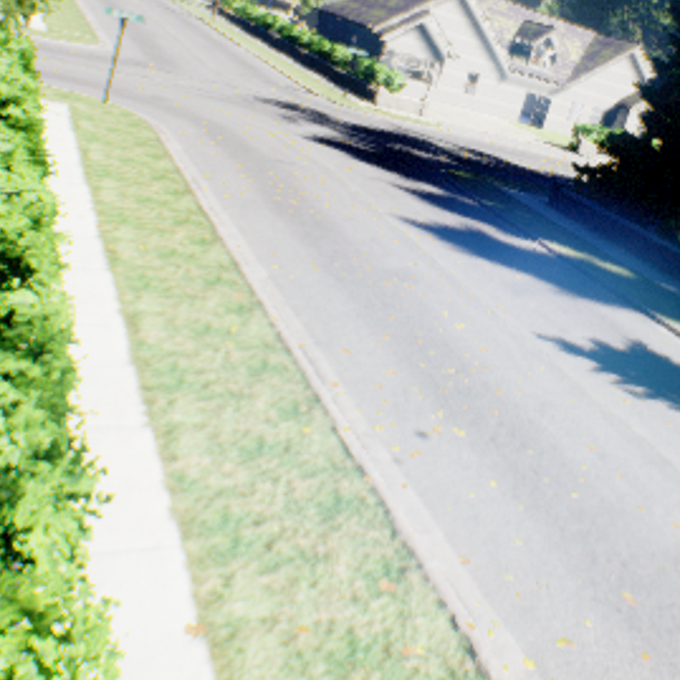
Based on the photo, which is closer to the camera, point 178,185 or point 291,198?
point 178,185

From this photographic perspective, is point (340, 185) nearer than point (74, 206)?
No

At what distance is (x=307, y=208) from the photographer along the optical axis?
18067 mm

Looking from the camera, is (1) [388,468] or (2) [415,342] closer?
(1) [388,468]

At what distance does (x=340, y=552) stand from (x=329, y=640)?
1005mm

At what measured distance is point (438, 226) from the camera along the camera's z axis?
19.6m

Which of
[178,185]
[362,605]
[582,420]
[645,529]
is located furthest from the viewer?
[178,185]

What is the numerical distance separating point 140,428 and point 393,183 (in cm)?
1555

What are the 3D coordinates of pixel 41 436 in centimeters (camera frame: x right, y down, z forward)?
(-169, 49, 548)

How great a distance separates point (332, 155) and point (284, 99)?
9335mm

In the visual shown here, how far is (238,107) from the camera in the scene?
27935 mm

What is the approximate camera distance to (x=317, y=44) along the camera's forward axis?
48330mm

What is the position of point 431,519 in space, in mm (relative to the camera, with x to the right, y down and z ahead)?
(953, 1708, 8532)

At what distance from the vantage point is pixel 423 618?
279 inches

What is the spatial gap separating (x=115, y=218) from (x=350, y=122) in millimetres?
19014

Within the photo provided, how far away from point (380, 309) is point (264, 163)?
906 centimetres

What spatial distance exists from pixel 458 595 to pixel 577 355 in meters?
7.00

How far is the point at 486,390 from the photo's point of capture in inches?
454

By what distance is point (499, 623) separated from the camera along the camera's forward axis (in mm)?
7374

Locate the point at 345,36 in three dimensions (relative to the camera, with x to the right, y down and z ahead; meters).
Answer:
(0.12, -19.72, 51.13)

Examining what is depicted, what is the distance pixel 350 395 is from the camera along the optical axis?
34.6 ft

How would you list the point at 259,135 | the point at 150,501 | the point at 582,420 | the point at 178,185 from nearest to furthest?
the point at 150,501
the point at 582,420
the point at 178,185
the point at 259,135

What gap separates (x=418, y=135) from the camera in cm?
3361
